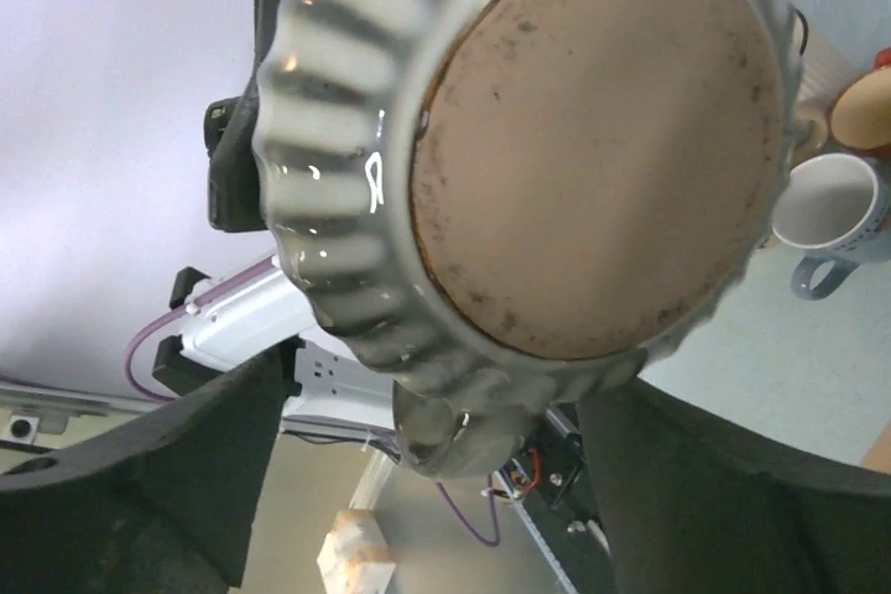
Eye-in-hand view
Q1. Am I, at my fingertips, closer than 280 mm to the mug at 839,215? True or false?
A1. false

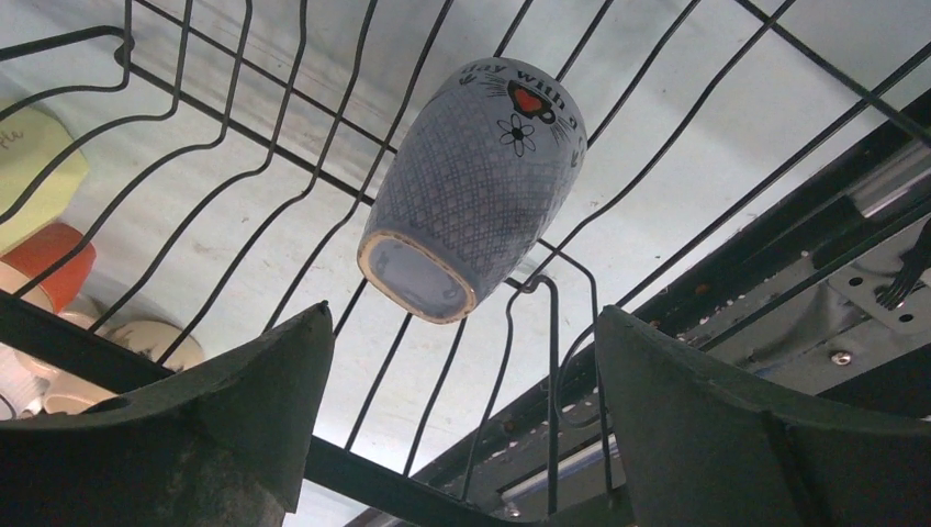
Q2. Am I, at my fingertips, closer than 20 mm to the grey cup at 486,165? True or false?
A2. false

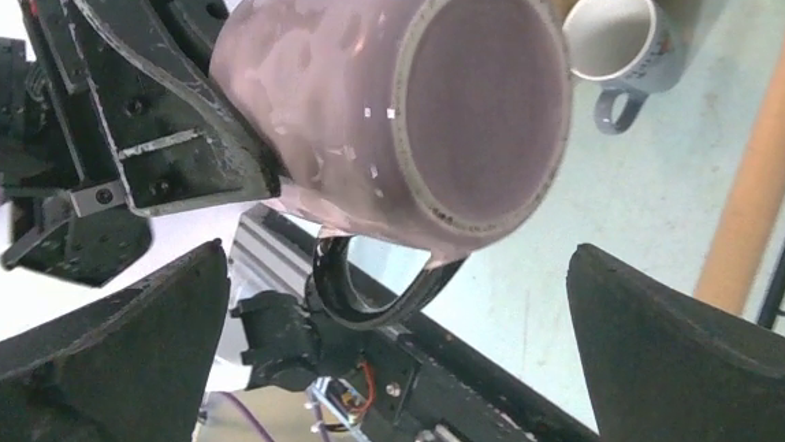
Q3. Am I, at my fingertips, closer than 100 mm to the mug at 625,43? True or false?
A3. false

